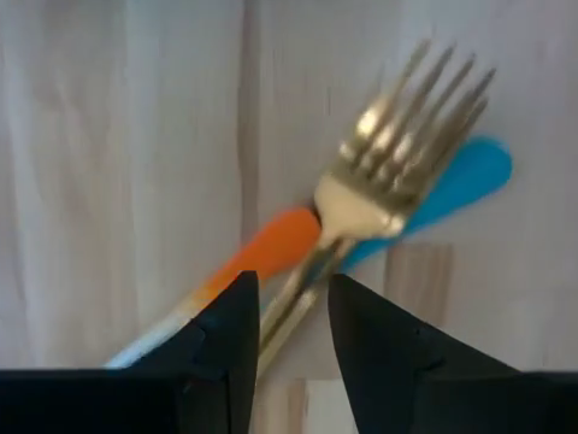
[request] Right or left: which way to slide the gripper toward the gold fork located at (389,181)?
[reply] right
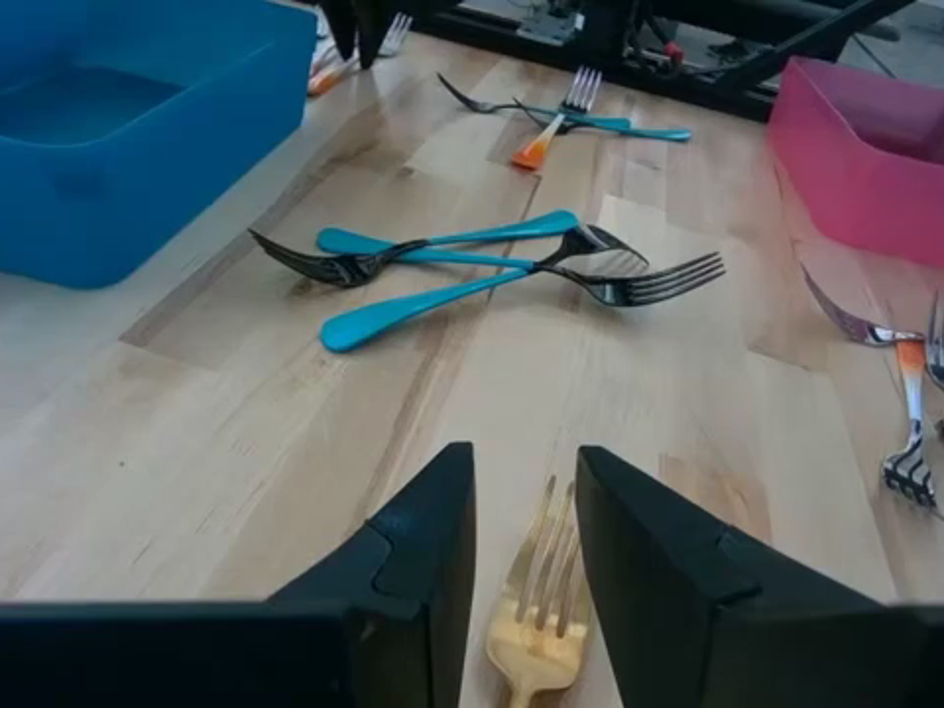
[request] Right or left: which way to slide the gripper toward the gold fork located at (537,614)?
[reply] right
